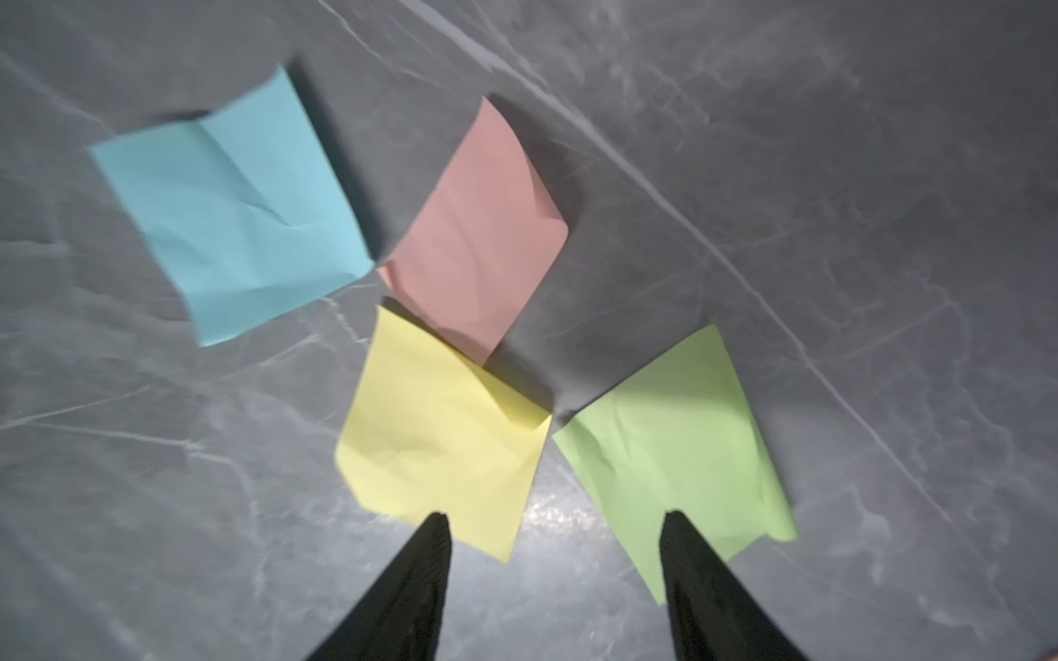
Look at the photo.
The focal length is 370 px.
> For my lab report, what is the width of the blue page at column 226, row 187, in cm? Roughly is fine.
7 centimetres.
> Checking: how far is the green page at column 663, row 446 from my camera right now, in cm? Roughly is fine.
14 centimetres.
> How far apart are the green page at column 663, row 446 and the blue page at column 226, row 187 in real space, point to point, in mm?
195 millimetres.
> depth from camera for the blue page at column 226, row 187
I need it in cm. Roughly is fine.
15 centimetres.
